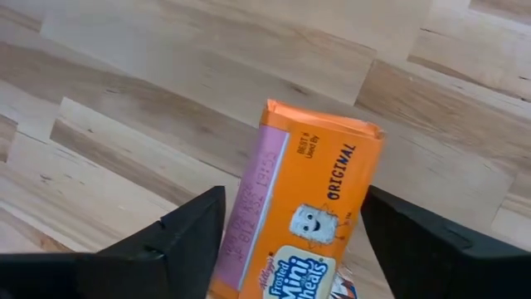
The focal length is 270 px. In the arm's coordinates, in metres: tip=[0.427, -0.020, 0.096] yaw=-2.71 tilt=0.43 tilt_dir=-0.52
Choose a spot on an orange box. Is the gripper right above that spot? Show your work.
Orange box: pixel (310, 169)
Spot straight below the gripper: (296, 196)
Offset right in the picture ≈ 0.008 m
Offset up in the picture ≈ 0.013 m
Picture right, in the arm's axes = (cos(yaw), sin(yaw)) = (cos(-2.71), sin(-2.71)) = (-0.908, -0.418)
Picture up, in the arm's axes = (-sin(yaw), cos(yaw)) = (0.418, -0.908)
Move = offset right * picture right + offset up * picture up = 0.008 * (-0.908, -0.418) + 0.013 * (0.418, -0.908) = (-0.002, -0.015) m
Target = tip + move = (0.427, -0.020) + (-0.002, -0.015) = (0.425, -0.035) m
Distance to move = sqrt((-0.002)^2 + (-0.015)^2) = 0.015 m
Lined up (within 0.02 m)? 0.015 < 0.02, so yes
